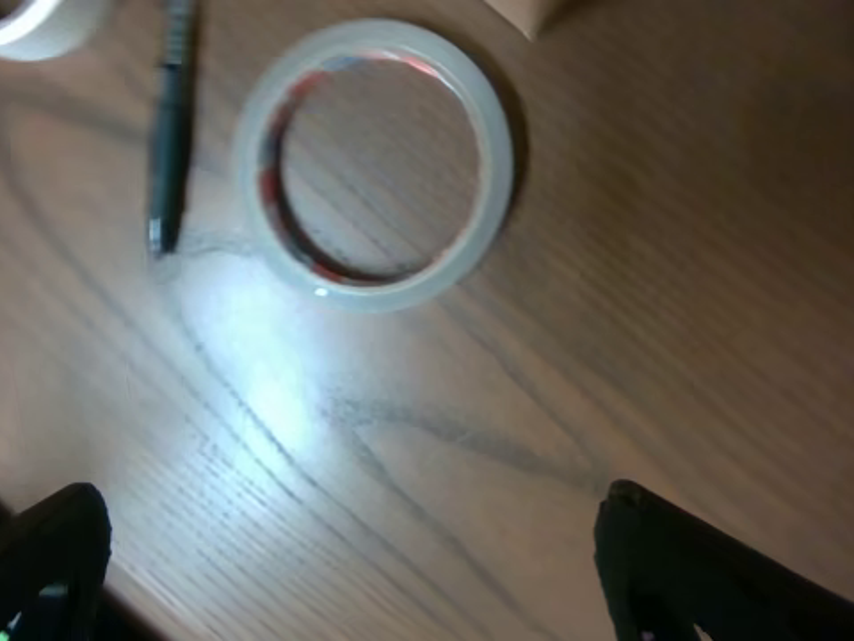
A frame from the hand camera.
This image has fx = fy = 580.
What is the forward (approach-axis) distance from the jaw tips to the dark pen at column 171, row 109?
approx. 0.150 metres
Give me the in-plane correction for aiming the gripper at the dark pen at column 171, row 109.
left: 0.065 metres, up: 0.053 metres
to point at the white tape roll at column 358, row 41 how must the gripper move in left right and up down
right: 0.003 metres, up: 0.075 metres
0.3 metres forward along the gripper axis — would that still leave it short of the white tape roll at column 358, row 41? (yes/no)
no
